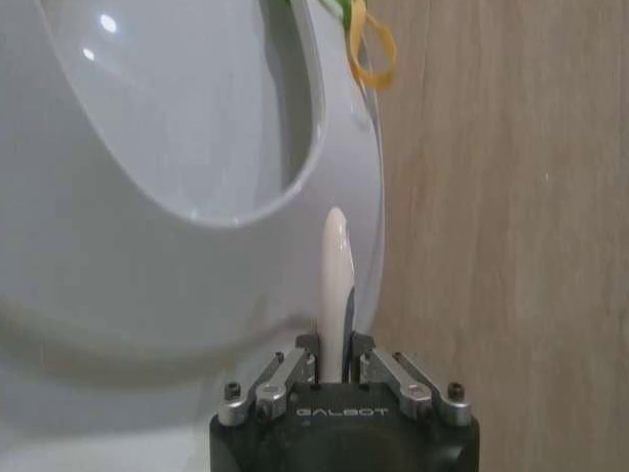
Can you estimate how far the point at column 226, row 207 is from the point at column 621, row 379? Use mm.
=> Approximately 484 mm
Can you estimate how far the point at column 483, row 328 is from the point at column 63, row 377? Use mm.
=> Approximately 515 mm
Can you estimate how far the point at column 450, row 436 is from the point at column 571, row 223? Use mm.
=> Approximately 474 mm
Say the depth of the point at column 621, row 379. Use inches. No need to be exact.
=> Approximately 15 in
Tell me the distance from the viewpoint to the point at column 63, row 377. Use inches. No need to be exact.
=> Approximately 8 in
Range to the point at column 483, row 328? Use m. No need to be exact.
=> Approximately 0.50 m
